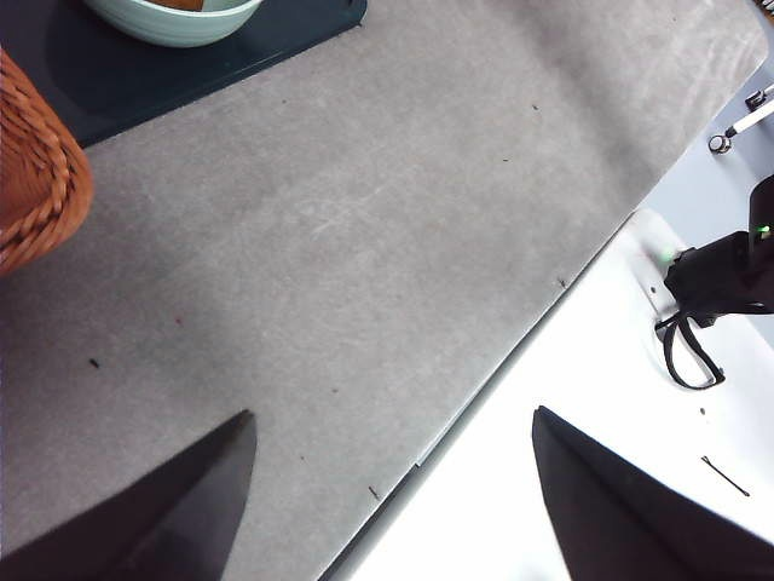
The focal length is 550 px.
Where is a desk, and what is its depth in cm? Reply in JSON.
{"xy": [363, 242], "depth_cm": 35.4}
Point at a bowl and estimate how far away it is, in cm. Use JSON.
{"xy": [177, 18], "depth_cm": 27.9}
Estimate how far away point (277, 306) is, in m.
0.314
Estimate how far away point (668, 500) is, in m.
0.082
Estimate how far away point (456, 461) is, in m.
0.335
